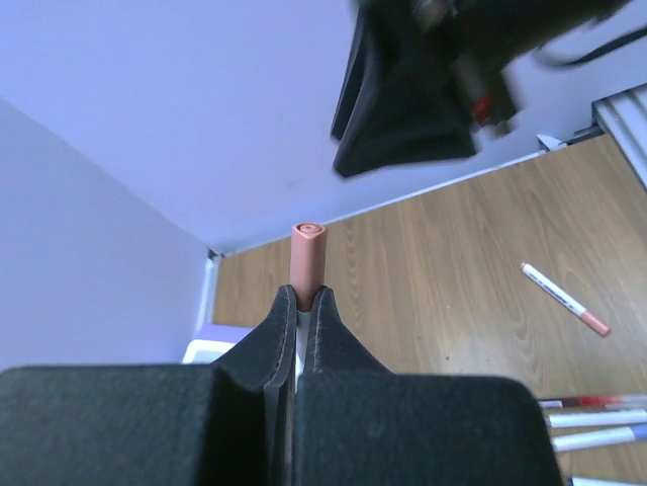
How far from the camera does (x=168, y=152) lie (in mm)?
642

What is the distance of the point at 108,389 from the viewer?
0.108 ft

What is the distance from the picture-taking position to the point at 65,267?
562 millimetres

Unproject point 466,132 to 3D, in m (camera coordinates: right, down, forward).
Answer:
(0.065, -0.054, 0.183)

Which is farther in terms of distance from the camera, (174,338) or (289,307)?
(174,338)

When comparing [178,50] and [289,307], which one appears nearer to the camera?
[289,307]

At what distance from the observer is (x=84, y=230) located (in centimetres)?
60.3

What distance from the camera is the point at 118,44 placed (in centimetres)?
49.3

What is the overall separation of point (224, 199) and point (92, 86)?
0.907 ft

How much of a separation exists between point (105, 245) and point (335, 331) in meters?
0.640

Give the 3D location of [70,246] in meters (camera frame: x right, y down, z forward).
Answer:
(-0.376, -0.002, 0.577)

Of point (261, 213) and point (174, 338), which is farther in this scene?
point (261, 213)

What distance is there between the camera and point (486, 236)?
22.43 inches

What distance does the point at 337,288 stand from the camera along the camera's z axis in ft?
2.122

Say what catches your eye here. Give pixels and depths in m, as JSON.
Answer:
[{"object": "pink-capped pen", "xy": [308, 252], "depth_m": 0.134}]

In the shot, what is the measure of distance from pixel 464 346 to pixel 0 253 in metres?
0.600

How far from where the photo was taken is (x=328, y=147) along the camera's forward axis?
64.9 cm

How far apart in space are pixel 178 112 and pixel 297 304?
0.542m
